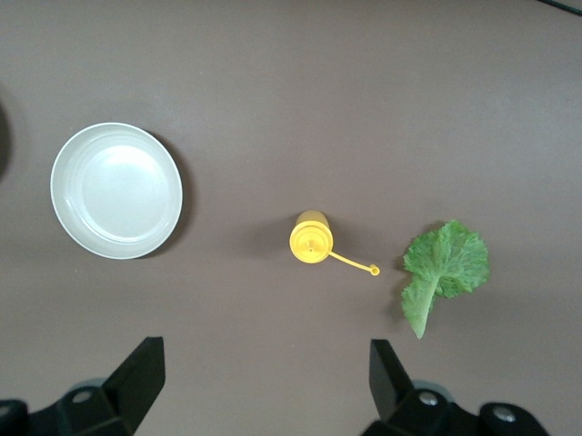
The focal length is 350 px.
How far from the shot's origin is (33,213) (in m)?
0.546

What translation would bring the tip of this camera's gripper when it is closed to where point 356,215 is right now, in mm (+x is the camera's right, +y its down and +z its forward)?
(102, -65, 352)

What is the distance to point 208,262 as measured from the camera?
540 millimetres

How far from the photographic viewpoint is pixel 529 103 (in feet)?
1.573

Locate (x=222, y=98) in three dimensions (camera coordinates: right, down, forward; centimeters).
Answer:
(-10.2, -17.4, 50.4)

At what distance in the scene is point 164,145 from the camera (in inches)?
20.43

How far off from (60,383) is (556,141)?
33.67 inches

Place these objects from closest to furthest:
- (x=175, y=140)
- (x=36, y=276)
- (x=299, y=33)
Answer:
(x=299, y=33), (x=175, y=140), (x=36, y=276)

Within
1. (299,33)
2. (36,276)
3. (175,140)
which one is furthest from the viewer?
(36,276)

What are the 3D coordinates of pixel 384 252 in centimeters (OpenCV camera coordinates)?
(13.5, 5.0, 52.2)

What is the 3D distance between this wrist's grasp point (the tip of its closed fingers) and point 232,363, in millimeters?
441

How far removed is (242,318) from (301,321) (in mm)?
92

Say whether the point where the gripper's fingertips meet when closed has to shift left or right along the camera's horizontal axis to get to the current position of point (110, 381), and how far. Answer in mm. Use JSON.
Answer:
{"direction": "left", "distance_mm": 50}

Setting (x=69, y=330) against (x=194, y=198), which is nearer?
(x=194, y=198)

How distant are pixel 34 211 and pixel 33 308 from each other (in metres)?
0.161

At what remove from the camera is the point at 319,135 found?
0.503 meters

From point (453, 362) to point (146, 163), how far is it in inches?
21.82

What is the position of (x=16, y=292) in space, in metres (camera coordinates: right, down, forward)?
(-0.449, 0.118, 0.566)

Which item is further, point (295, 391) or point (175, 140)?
point (295, 391)

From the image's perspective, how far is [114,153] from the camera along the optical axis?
1.698ft

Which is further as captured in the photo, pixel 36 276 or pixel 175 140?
pixel 36 276

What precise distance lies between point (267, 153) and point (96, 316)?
0.382 metres

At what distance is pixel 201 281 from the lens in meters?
0.544

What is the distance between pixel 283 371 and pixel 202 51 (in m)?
0.497

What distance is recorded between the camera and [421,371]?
0.543 meters

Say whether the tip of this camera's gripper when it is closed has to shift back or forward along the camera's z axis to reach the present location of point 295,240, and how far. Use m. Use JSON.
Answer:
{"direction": "forward", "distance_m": 0.211}

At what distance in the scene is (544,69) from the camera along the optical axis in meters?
0.473
